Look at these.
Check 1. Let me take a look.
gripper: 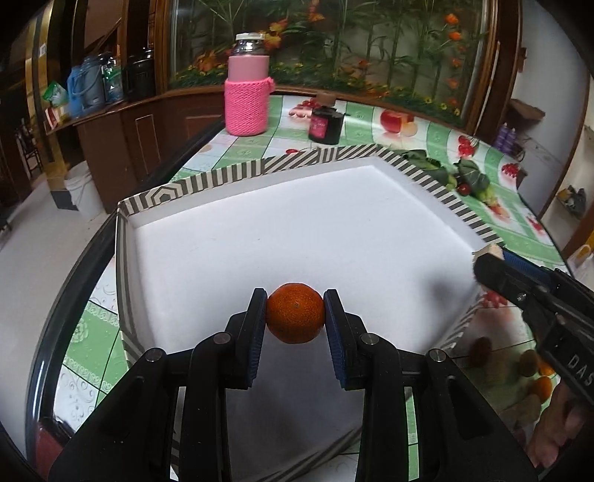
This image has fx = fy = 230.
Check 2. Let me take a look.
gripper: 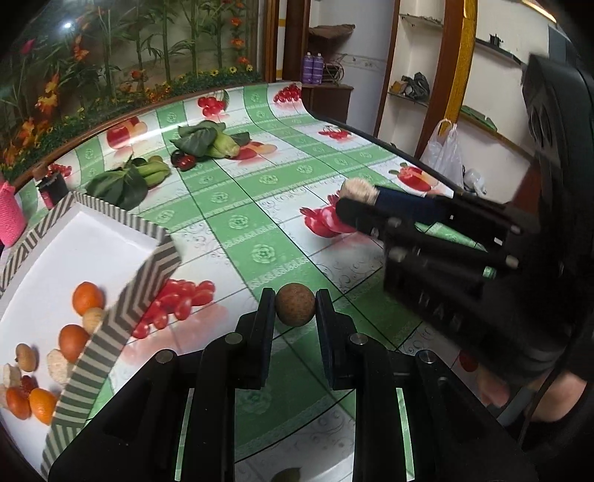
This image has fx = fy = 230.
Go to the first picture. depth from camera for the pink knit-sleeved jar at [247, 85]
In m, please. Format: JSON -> {"estimate_m": 0.295}
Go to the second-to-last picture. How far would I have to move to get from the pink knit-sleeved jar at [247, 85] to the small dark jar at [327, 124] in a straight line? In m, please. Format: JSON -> {"estimate_m": 0.146}
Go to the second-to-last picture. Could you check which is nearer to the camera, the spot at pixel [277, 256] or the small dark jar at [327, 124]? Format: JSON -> {"estimate": "spot at pixel [277, 256]"}
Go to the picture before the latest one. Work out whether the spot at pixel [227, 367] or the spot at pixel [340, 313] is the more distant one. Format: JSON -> {"estimate": "spot at pixel [340, 313]"}
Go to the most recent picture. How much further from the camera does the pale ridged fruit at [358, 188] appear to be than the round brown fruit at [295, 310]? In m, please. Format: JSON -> {"estimate_m": 0.037}
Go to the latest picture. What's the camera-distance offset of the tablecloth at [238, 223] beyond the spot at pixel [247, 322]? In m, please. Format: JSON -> {"estimate_m": 0.133}
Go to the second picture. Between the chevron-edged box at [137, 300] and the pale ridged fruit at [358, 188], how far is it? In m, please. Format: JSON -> {"estimate_m": 0.176}
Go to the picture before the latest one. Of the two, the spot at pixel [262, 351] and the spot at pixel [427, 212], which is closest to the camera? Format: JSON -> {"estimate": "spot at pixel [262, 351]"}
